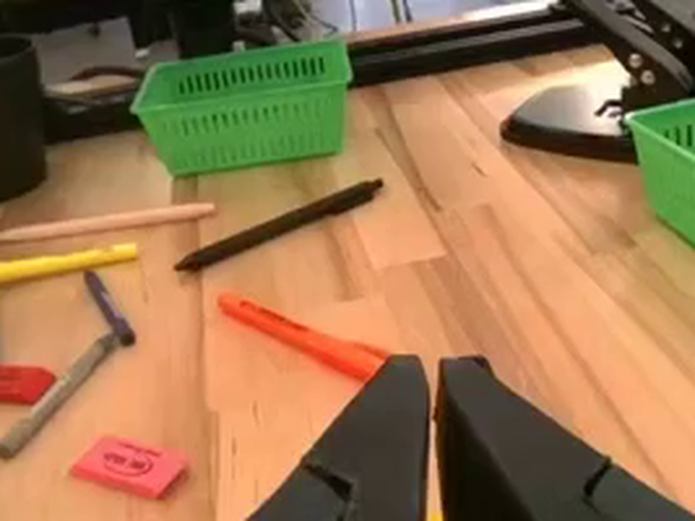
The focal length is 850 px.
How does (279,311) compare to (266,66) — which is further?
(266,66)

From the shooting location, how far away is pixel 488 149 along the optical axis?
22.89 inches

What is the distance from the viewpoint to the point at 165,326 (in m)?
0.437

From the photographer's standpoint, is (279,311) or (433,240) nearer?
(279,311)

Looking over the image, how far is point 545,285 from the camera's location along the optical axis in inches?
16.76

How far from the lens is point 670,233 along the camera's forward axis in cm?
45.2

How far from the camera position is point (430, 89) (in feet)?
2.314

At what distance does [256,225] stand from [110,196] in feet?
0.427

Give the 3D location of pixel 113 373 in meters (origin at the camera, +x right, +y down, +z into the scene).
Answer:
(-0.112, 0.054, 0.407)

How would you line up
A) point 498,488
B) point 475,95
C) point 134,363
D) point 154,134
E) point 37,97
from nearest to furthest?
point 498,488, point 134,363, point 154,134, point 37,97, point 475,95

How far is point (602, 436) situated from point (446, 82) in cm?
44.5

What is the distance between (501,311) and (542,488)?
0.344 m

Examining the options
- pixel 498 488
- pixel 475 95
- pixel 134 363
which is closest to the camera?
pixel 498 488

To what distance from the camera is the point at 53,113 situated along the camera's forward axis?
0.694 metres

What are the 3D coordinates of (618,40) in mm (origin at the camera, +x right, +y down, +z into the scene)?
(163, -132, 503)

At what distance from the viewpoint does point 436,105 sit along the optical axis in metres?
0.667

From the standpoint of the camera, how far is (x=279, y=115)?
1.909 ft

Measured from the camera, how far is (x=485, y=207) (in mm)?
508

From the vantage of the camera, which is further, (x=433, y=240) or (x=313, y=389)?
(x=433, y=240)

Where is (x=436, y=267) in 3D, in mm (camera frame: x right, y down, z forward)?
(48, 3, 455)

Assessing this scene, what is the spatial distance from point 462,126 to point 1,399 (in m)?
0.371

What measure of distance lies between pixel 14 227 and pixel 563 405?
393 mm
